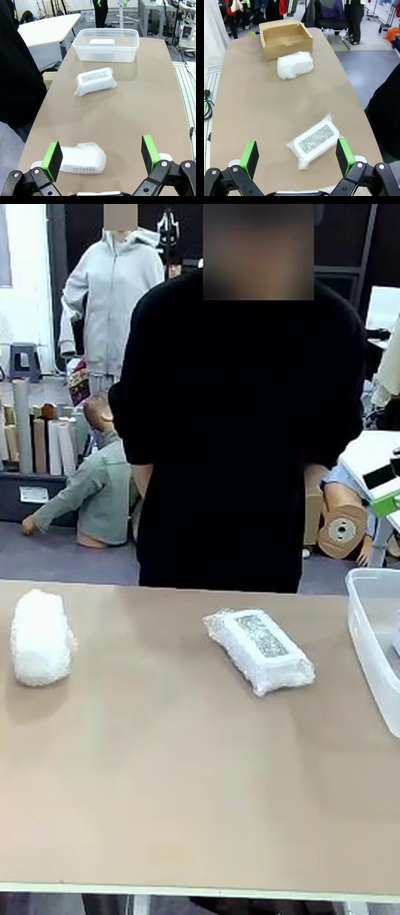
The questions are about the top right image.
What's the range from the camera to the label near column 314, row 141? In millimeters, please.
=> ~424 millimeters
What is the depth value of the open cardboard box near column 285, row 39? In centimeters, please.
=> ~82.1 centimeters
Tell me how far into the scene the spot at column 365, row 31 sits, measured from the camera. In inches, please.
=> ~105.5 inches
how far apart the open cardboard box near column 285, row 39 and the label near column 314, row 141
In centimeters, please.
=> ~63.0 centimeters
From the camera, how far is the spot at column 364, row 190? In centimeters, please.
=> ~37.6 centimeters
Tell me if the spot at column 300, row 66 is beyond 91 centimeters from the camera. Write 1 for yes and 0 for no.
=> 0
